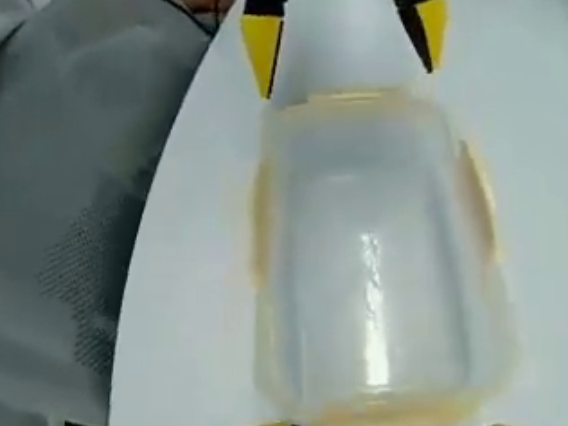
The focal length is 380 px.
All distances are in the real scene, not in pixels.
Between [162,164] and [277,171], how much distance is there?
10.7cm

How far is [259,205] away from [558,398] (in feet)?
0.783

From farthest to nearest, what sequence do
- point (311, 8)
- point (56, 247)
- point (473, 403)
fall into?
point (311, 8)
point (56, 247)
point (473, 403)

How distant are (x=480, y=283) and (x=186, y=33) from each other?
41.8 cm

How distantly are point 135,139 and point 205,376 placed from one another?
0.230 m

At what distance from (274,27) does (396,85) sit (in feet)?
0.569

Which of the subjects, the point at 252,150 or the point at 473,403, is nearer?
the point at 473,403

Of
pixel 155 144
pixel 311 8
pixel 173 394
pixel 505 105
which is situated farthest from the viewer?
pixel 311 8

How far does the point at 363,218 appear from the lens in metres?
0.254

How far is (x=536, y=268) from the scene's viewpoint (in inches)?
8.20

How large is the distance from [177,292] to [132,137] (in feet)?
0.550

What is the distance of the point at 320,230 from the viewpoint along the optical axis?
25.5 cm

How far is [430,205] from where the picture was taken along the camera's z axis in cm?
25.0

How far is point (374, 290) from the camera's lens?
0.225m

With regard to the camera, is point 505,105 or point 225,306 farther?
point 505,105

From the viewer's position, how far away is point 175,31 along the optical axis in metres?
0.405

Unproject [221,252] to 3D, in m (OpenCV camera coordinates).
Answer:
(-0.044, 0.027, 0.260)

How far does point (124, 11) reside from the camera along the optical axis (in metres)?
0.346

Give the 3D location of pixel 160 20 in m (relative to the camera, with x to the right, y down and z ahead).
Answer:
(-0.156, -0.220, 0.387)

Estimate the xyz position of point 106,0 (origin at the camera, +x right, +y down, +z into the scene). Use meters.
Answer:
(-0.202, -0.220, 0.325)

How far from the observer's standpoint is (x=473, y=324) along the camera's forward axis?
0.654 ft

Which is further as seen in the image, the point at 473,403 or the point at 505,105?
the point at 505,105

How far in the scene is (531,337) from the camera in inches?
7.31
